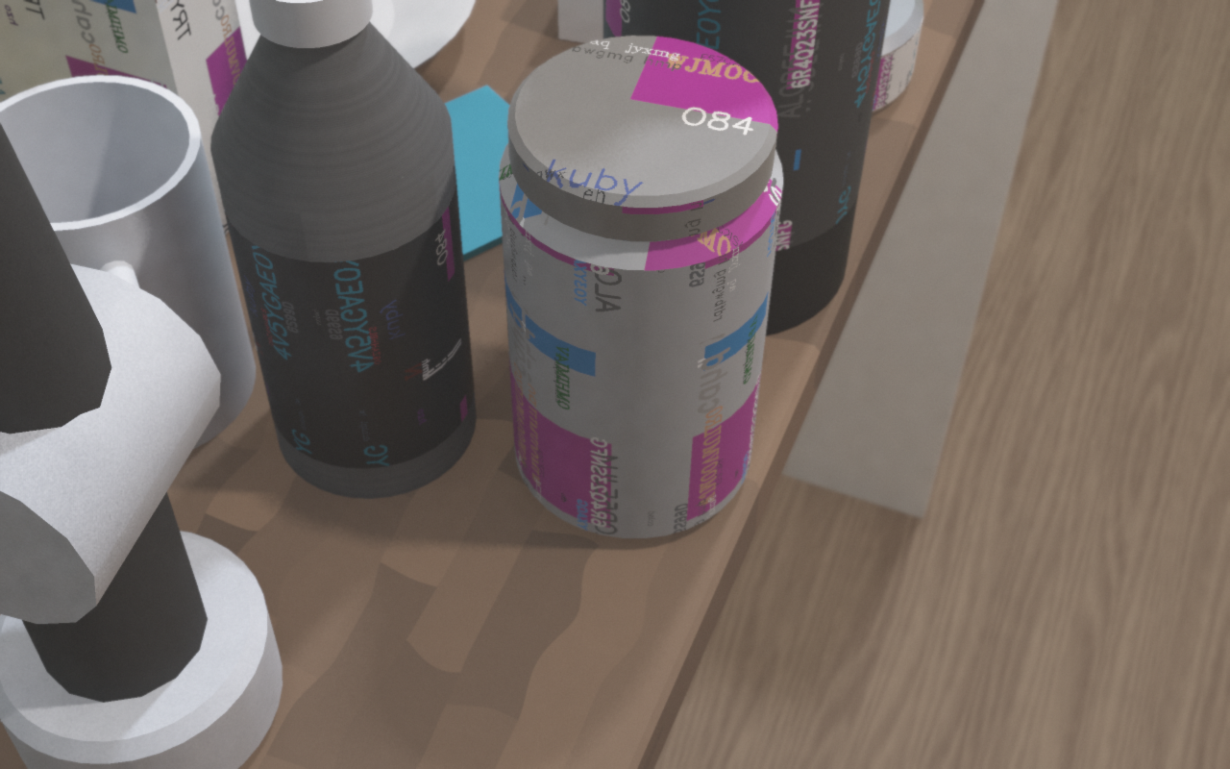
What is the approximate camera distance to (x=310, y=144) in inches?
15.51

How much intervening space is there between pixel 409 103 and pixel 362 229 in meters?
0.035

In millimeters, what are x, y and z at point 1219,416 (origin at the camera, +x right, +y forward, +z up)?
(623, 1613, -33)

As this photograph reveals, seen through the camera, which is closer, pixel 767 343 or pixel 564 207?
pixel 564 207

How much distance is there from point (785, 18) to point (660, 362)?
0.348 feet

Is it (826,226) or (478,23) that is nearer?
(826,226)

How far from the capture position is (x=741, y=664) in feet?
4.622

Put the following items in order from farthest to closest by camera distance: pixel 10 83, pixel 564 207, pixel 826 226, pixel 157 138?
pixel 10 83, pixel 826 226, pixel 157 138, pixel 564 207

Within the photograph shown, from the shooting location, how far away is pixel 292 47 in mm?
385

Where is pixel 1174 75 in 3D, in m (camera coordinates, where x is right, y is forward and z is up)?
(0.715, 2.000, 0.394)

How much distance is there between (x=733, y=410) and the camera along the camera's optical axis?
446 millimetres

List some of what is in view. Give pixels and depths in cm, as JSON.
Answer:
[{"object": "bottle", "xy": [348, 250], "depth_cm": 41.0}]

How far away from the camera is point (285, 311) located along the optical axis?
0.430 metres

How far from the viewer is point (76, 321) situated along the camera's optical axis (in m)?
0.326

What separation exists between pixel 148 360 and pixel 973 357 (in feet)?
4.606

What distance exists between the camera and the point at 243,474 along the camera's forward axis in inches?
19.41

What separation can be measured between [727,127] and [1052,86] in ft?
5.579

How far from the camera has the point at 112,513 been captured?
33.5cm
